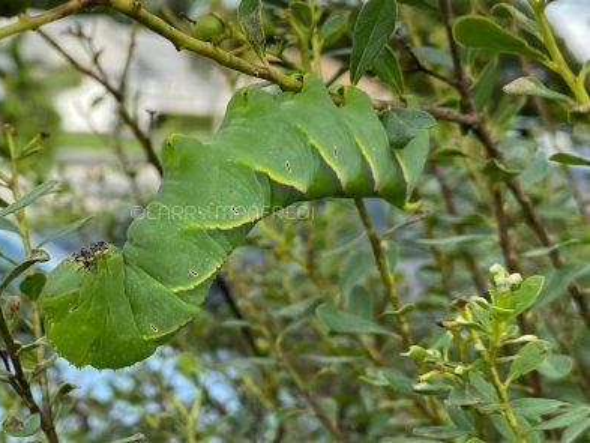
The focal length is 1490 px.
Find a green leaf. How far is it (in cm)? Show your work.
Position in the image: (491, 38)
Edge pixels: (454, 24), (545, 56)
Size in the image = sqrt((545 - 454)**2 + (56 - 24)**2) = 96 px
Real size ~ 2.4 cm
Depth = focal length * real size / size in the image = 1490 * 2.4 / 96 = 37.2 cm
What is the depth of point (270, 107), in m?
0.399
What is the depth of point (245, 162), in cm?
39.8
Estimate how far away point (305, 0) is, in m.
0.421
